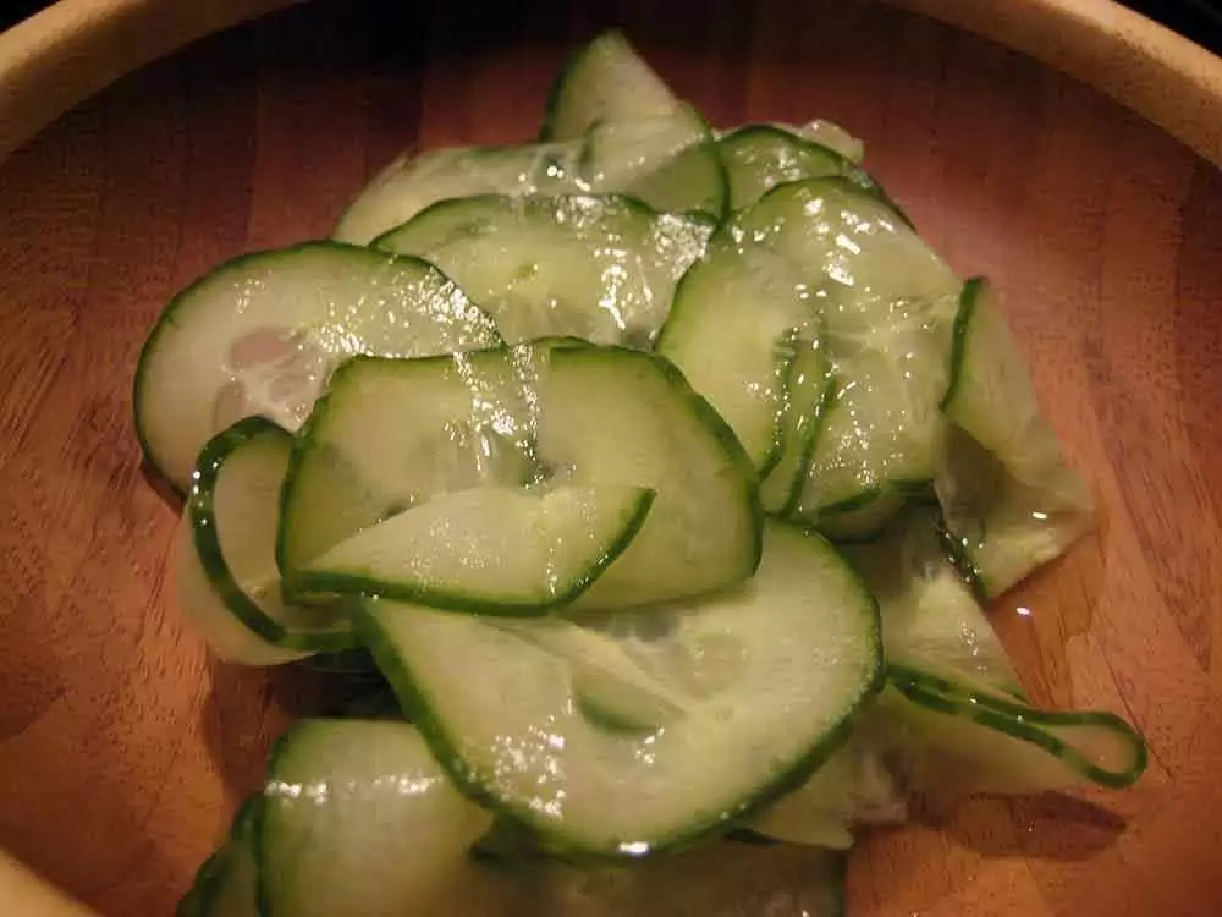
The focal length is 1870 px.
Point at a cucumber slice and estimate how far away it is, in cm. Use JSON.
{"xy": [666, 770], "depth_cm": 16.7}
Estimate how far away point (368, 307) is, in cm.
20.2
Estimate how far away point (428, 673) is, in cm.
16.7
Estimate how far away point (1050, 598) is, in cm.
21.6
